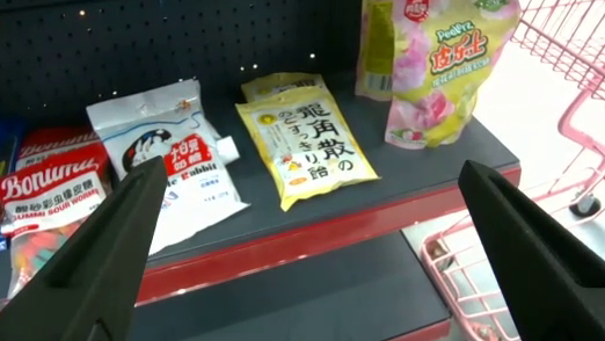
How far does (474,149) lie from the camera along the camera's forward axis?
1.787 feet

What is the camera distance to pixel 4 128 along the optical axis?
19.64 inches

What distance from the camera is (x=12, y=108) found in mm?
507

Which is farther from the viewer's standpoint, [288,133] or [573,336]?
[288,133]

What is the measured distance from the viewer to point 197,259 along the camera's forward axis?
1.339 ft

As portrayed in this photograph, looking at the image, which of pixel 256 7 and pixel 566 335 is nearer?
pixel 566 335

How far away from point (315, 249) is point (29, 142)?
1.368 ft

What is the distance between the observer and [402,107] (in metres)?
0.504

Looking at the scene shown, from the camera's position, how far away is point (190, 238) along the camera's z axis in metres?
0.416

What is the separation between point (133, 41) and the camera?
20.16 inches

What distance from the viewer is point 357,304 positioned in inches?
30.71

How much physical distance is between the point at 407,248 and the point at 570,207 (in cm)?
56.6

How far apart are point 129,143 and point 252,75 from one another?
238mm

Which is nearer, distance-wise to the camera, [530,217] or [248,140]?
[530,217]

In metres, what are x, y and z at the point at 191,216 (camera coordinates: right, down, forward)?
(-0.125, 0.052, 0.421)

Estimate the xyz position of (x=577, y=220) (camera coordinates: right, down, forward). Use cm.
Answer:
(77.6, 14.4, 110.2)

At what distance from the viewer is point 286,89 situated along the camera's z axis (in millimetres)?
586

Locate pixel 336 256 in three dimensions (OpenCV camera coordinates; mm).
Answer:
(75, 195, 853)

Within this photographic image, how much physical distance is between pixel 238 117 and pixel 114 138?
6.83 inches

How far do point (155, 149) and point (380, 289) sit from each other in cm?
56.4

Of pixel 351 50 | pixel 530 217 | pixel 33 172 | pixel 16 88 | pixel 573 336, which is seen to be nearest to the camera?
pixel 573 336

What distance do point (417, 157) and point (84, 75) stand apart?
472 mm

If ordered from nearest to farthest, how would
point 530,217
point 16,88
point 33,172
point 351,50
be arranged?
point 530,217
point 33,172
point 16,88
point 351,50
